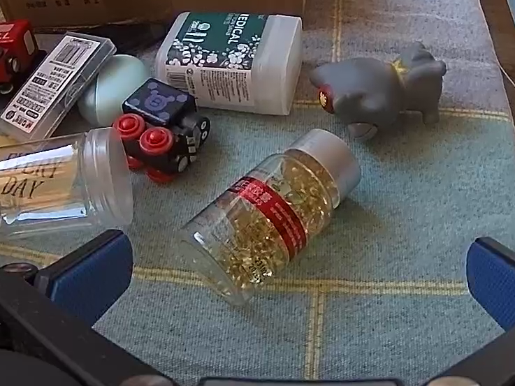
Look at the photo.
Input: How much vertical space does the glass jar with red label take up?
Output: 4.5 centimetres
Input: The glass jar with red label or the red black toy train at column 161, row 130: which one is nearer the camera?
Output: The glass jar with red label
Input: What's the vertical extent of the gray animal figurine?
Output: 4.2 centimetres
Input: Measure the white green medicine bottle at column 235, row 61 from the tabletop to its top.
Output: 4.3 centimetres
